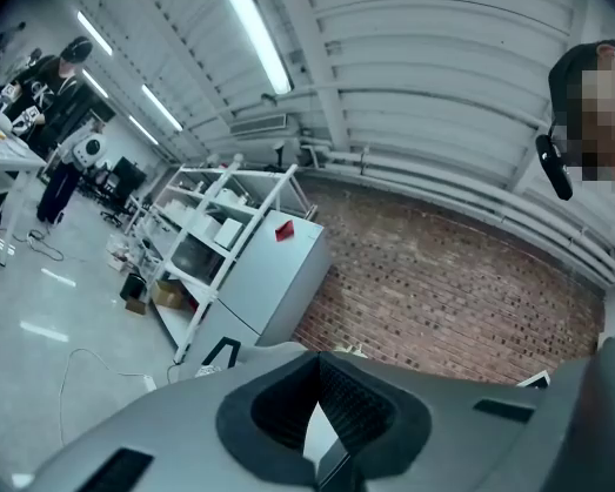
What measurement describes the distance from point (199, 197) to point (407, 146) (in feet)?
8.390

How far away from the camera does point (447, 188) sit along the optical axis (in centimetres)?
143.4

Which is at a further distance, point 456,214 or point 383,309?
point 456,214

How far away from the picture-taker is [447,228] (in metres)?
1.549

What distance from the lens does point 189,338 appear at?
1.153 m

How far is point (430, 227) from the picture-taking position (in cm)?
161.4

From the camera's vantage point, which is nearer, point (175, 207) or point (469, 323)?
point (469, 323)

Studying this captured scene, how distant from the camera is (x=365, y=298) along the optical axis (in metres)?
1.503

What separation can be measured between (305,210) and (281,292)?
1171 millimetres

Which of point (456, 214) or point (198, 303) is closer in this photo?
point (456, 214)

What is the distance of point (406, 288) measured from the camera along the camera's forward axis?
1425 mm

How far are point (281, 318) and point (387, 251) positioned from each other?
116.8cm

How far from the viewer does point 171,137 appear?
3899mm

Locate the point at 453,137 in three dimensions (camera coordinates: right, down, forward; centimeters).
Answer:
(138.7, -109.4, 129.9)

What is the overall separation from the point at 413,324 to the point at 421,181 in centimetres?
138.6

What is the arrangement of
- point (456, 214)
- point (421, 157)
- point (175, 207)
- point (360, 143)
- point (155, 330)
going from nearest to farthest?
point (155, 330), point (456, 214), point (421, 157), point (360, 143), point (175, 207)

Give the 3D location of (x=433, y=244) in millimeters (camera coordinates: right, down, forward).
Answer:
(1232, -34, 1523)

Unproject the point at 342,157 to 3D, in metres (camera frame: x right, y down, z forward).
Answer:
(0.383, -0.990, 1.879)

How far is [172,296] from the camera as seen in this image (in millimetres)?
1540

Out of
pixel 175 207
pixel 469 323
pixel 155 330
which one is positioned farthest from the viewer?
pixel 175 207

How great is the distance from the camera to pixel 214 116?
2.803 metres

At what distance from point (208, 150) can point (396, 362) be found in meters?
5.614

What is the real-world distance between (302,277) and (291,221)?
435 millimetres
